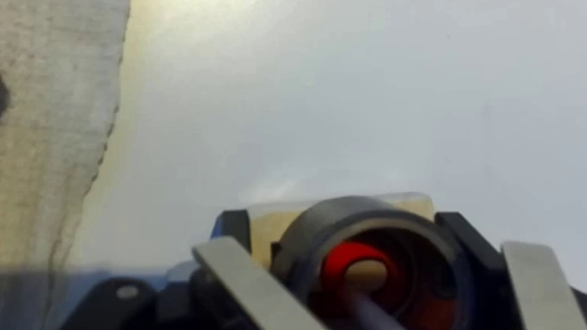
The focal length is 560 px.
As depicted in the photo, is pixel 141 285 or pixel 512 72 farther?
pixel 512 72

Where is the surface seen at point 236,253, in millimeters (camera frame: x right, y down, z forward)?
(-13, 20, 127)

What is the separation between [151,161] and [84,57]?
1.39 inches

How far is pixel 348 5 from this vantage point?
0.571 feet

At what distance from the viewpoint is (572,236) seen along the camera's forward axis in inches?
7.68

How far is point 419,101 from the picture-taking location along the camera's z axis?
0.593ft

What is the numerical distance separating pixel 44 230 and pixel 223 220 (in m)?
0.052

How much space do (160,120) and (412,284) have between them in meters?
0.087

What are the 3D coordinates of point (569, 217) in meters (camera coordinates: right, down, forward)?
(0.090, 0.017, 0.194)

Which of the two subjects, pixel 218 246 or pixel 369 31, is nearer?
pixel 218 246

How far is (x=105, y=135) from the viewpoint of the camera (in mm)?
157

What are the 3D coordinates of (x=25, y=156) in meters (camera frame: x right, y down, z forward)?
(-0.075, -0.002, 0.151)

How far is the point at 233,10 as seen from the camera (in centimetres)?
16.7

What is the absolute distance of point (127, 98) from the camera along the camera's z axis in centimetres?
16.1

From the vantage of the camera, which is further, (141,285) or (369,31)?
(369,31)

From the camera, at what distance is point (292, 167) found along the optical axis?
173 millimetres

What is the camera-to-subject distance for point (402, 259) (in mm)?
163

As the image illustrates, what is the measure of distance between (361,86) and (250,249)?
0.061m

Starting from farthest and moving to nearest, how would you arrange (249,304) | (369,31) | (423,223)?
(369,31) > (423,223) > (249,304)

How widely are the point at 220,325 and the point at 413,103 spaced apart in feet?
0.342

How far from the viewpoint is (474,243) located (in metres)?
0.152

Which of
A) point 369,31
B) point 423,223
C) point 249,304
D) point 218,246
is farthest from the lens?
point 369,31

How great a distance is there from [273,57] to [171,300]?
8.3 centimetres
